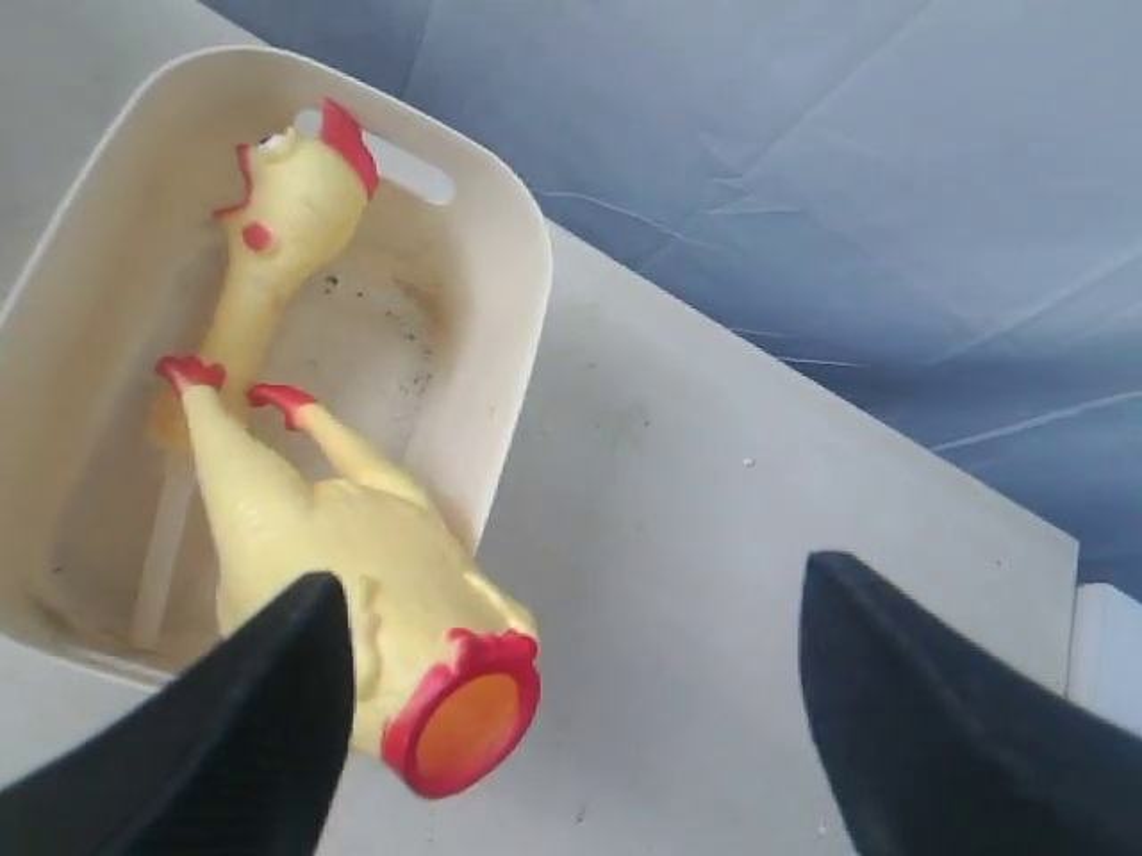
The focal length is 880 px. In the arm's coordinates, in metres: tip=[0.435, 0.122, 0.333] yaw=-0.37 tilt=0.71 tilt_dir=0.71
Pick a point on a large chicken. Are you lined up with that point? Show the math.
Large chicken: pixel (341, 537)
Going straight down, the gripper lands at: (280, 626)
Error right in the picture: about -0.005 m, ignoring height (the point only appears right of the landing spot because of the viewpoint)
Error up in the picture: about 0.028 m
Picture right, in the arm's axes = (cos(yaw), sin(yaw)) = (cos(-0.37), sin(-0.37)) = (0.932, -0.362)
Picture up, in the arm's axes = (-sin(yaw), cos(yaw)) = (0.362, 0.932)
Move = error right * picture right + error up * picture up = -0.005 * (0.932, -0.362) + 0.028 * (0.362, 0.932) = (0.005, 0.028) m
Target = tip + move = (0.435, 0.122) + (0.005, 0.028) = (0.440, 0.150) m
Length of the move = sqrt(0.005^2 + 0.028^2) = 0.028 m
Lined up (within 0.02 m)? 0.028 >= 0.02, so no
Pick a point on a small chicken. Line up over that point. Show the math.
Small chicken: pixel (288, 198)
Going straight down, the gripper lands at: (280, 626)
Error right in the picture: about -0.027 m
Error up in the picture: about 0.175 m
Picture right, in the arm's axes = (cos(yaw), sin(yaw)) = (cos(-0.37), sin(-0.37)) = (0.932, -0.362)
Picture up, in the arm's axes = (-sin(yaw), cos(yaw)) = (0.362, 0.932)
Move = error right * picture right + error up * picture up = -0.027 * (0.932, -0.362) + 0.175 * (0.362, 0.932) = (0.038, 0.173) m
Target = tip + move = (0.435, 0.122) + (0.038, 0.173) = (0.473, 0.295) m
Length of the move = sqrt(0.038^2 + 0.173^2) = 0.177 m
Already lined up (within 0.02 m)? 0.177 >= 0.02, so no
